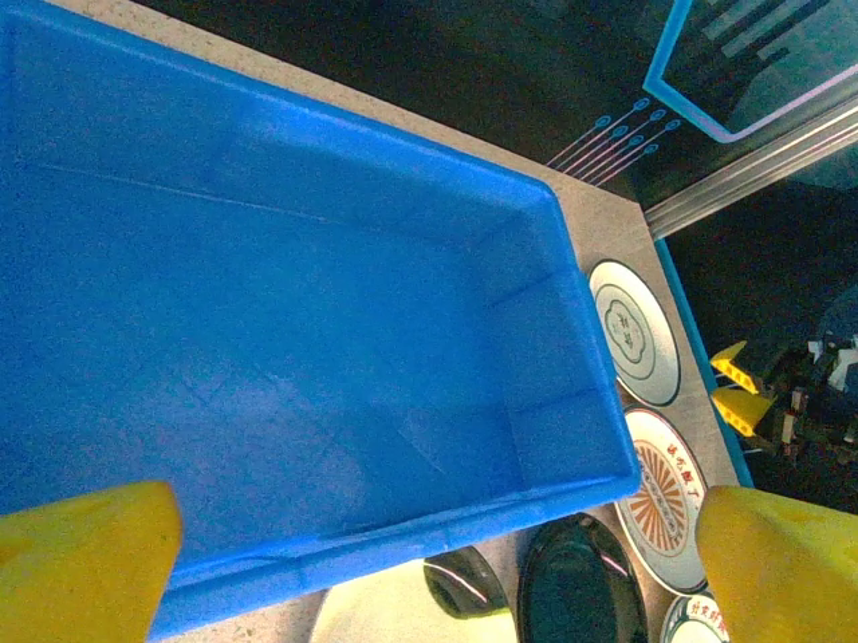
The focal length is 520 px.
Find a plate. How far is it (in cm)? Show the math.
Location: (641, 342)
Opposite edges: (615, 261), (661, 404)
Size in pixels = √((661 - 615)² + (404 - 261)²) = 150 px
Physical size ≈ 17.8 cm
Distance from the camera = focal length × physical size / size in pixels = 520 × 17.8 / 150 = 61.7 cm
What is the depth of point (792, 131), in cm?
67.5
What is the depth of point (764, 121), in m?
0.648
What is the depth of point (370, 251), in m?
0.395
